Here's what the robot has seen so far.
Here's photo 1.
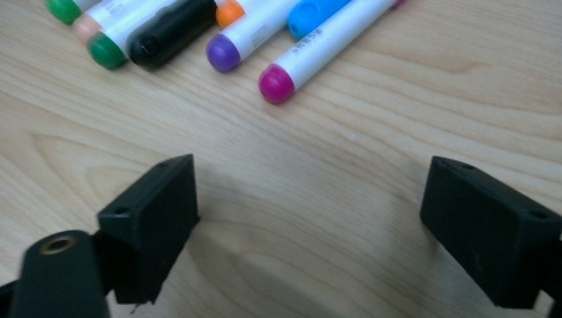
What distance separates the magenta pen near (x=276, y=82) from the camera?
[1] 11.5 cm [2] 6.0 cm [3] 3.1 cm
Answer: 1
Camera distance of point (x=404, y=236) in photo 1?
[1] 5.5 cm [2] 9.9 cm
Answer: 2
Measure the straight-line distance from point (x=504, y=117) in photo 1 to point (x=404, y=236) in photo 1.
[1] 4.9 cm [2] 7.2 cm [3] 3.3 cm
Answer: 2
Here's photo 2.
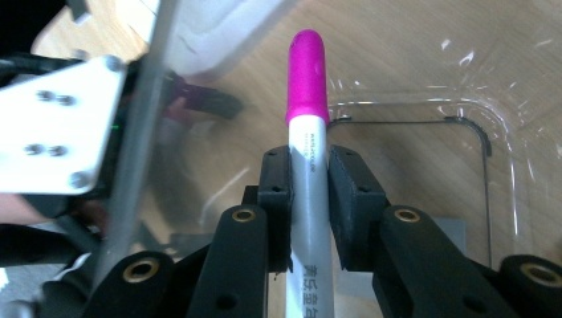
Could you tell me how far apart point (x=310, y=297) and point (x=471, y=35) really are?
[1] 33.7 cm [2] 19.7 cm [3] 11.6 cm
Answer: 2
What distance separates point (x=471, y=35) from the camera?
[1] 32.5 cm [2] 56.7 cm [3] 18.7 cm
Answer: 3
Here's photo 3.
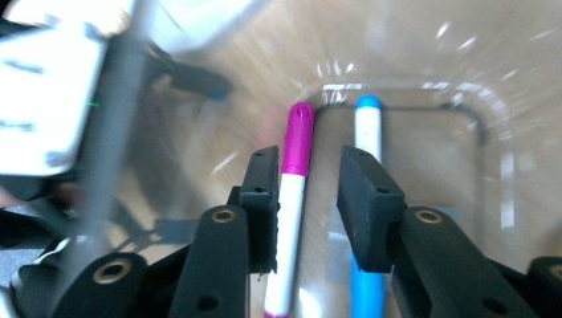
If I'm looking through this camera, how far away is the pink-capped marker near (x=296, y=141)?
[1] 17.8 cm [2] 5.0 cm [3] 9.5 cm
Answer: 1
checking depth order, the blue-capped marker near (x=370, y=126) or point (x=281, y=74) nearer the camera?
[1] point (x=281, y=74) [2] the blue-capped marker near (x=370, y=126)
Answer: 2
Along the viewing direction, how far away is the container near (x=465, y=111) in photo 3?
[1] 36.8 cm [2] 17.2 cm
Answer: 2
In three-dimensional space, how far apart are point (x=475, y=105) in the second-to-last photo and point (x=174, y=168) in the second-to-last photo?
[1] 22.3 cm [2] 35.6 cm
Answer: 1
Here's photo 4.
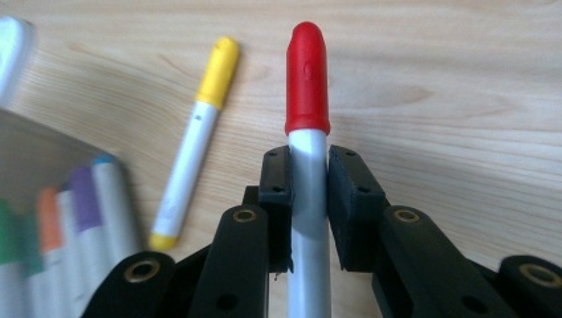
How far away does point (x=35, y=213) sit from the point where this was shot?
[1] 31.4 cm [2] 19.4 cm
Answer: 2
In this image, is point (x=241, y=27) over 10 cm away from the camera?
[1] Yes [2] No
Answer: 1
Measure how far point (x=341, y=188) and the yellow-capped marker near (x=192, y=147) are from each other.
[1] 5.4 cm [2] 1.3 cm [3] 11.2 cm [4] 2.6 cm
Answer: 3
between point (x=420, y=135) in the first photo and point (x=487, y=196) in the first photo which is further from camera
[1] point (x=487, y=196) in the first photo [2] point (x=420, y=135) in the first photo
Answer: 2
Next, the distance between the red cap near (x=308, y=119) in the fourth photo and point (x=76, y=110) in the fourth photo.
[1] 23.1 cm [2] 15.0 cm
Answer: 1
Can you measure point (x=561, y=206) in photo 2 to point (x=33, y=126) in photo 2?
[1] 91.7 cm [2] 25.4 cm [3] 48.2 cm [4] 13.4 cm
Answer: 2
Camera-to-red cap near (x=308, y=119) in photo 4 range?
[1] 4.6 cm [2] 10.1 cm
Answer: 2
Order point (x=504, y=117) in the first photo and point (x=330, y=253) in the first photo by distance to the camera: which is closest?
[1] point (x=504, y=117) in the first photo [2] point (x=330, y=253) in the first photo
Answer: 2
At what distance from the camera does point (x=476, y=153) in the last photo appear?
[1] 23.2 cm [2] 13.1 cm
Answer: 2
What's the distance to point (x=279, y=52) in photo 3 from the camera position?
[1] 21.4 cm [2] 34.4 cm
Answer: 1
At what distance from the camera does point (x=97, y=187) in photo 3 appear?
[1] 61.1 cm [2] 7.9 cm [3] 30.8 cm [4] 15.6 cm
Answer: 4
